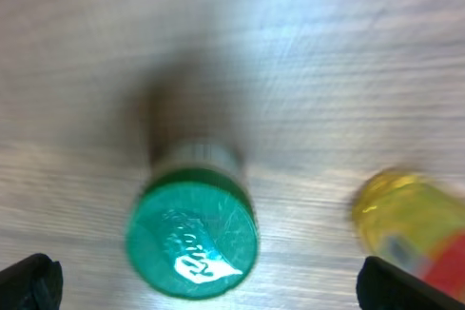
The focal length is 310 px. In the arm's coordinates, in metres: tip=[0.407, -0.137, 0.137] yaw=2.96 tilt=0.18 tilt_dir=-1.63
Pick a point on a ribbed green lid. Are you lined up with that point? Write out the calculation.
Ribbed green lid: pixel (192, 244)
Going straight down, the gripper lands at: (201, 197)
Gap right in the image ~ -0.004 m
Gap up in the image ~ -0.026 m
Image right, in the arm's axes = (cos(yaw), sin(yaw)) = (cos(2.96), sin(2.96)) = (-0.984, 0.181)
Image up, in the arm's axes = (-sin(yaw), cos(yaw)) = (-0.181, -0.984)
Move = gap right * image right + gap up * image up = -0.004 * (-0.984, 0.181) + (-0.026) * (-0.181, -0.984) = (0.009, 0.025) m
New position = tip + move = (0.407, -0.137) + (0.009, 0.025) = (0.416, -0.112) m
Length of the move = sqrt(0.009**2 + 0.025**2) = 0.027 m
Lined up (within 0.02 m)? 0.027 >= 0.02, so no
